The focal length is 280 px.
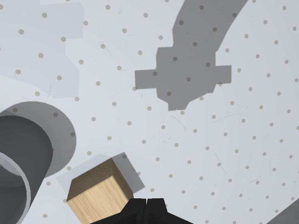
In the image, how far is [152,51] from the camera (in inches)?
12.90

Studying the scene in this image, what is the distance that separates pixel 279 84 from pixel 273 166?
0.116 meters

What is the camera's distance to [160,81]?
33.6cm

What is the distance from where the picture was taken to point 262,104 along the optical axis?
363 millimetres

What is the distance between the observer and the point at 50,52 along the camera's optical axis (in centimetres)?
31.1

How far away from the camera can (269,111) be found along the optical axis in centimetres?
36.7

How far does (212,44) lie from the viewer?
337mm

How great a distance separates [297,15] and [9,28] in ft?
1.109

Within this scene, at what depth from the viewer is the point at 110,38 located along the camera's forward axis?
1.042 feet

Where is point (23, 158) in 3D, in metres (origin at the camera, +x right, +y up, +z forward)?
(-0.106, -0.039, 0.243)

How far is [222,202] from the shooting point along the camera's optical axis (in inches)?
15.13

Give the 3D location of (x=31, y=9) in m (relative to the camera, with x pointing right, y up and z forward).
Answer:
(-0.123, 0.107, 0.300)

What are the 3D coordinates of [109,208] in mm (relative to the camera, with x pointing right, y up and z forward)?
(-42, -103, 301)

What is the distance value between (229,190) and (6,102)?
11.81 inches

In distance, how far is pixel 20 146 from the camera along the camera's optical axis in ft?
0.835
